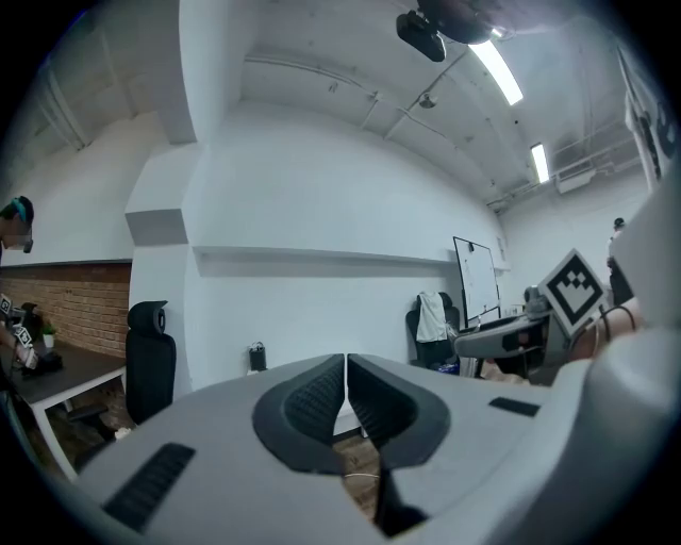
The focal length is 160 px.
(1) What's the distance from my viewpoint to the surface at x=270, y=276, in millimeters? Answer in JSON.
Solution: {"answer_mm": 1018}
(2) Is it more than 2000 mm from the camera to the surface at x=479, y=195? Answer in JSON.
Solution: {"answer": true}
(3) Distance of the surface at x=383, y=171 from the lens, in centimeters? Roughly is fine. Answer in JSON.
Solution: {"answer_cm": 147}
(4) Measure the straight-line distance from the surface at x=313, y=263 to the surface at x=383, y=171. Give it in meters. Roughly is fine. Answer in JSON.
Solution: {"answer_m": 1.20}
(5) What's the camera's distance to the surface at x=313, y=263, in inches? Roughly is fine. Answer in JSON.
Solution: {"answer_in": 45}
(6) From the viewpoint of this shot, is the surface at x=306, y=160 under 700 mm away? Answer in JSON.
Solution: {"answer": false}
